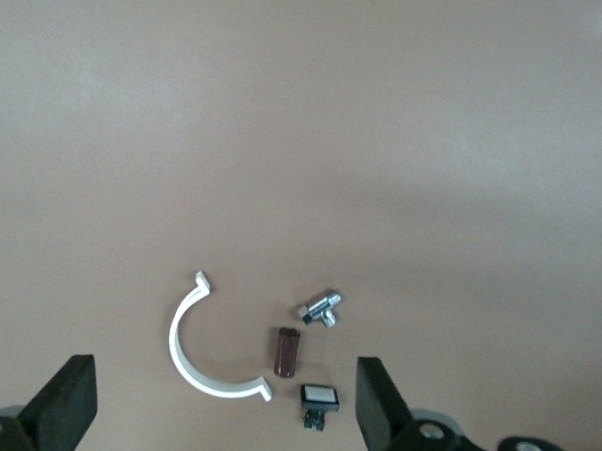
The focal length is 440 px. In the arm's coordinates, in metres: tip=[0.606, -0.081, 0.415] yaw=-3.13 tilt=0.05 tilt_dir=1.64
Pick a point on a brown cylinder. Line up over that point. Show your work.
Brown cylinder: pixel (289, 336)
Going straight down, the gripper lands at: (245, 219)
Error right in the picture ≈ 0.055 m
Error up in the picture ≈ -0.154 m
Picture right, in the arm's axes = (cos(yaw), sin(yaw)) = (cos(-3.13), sin(-3.13)) = (-1.000, -0.012)
Picture up, in the arm's axes = (-sin(yaw), cos(yaw)) = (0.012, -1.000)
Move = error right × picture right + error up × picture up = 0.055 × (-1.000, -0.012) + (-0.154) × (0.012, -1.000) = (-0.057, 0.153) m
Target = tip + move = (0.606, -0.081) + (-0.057, 0.153) = (0.549, 0.072) m
Length of the move = √((-0.057)² + 0.153²) = 0.163 m
Lined up before the move (within 0.02 m)? 0.163 ≥ 0.02, so no
